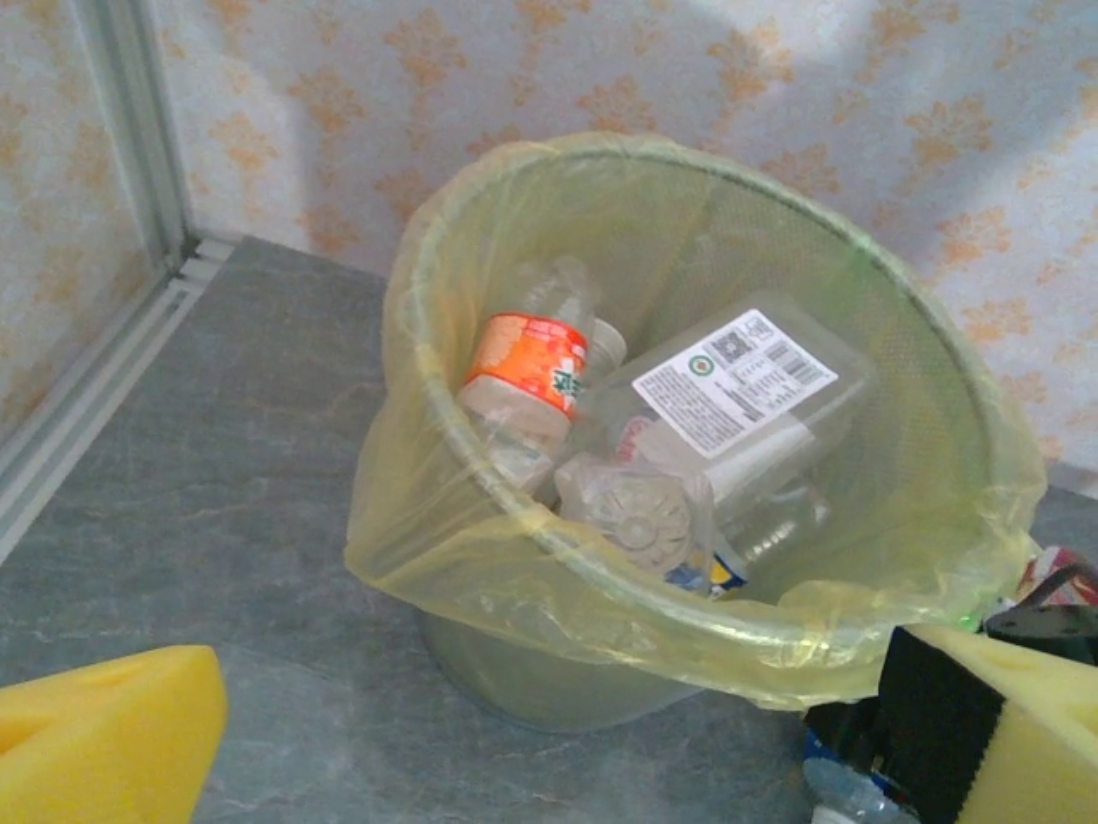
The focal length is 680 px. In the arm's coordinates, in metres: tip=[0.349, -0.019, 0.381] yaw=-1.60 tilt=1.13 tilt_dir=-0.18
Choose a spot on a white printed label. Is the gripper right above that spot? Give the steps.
White printed label: at (738, 383)
Spot straight below the gripper: below the picture
Gap right in the picture ≈ 0.136 m
Gap up in the picture ≈ 0.187 m
Picture right, in the arm's axes = (cos(yaw), sin(yaw)) = (cos(-1.60), sin(-1.60)) = (-0.029, -1.000)
Picture up, in the arm's axes = (-sin(yaw), cos(yaw)) = (1.000, -0.029)
Move = gap right · picture right + gap up · picture up = 0.136 · (-0.029, -1.000) + 0.187 · (1.000, -0.029) = (0.183, -0.141) m
Target = tip + move = (0.349, -0.019) + (0.183, -0.141) = (0.532, -0.160) m
Distance to move = √(0.183² + (-0.141)²) = 0.231 m
Lined up (within 0.02 m)? 0.231 ≥ 0.02, so no
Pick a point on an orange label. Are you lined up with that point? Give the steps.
Orange label: at (536, 359)
Spot straight below the gripper: below the picture
Gap right in the picture ≈ 0.035 m
Gap up in the picture ≈ 0.188 m
Picture right, in the arm's axes = (cos(yaw), sin(yaw)) = (cos(-1.60), sin(-1.60)) = (-0.029, -1.000)
Picture up, in the arm's axes = (-sin(yaw), cos(yaw)) = (1.000, -0.029)
Move = gap right · picture right + gap up · picture up = 0.035 · (-0.029, -1.000) + 0.188 · (1.000, -0.029) = (0.187, -0.040) m
Target = tip + move = (0.349, -0.019) + (0.187, -0.040) = (0.536, -0.059) m
Distance to move = √(0.187² + (-0.040)²) = 0.191 m
Lined up (within 0.02 m)? 0.191 ≥ 0.02, so no
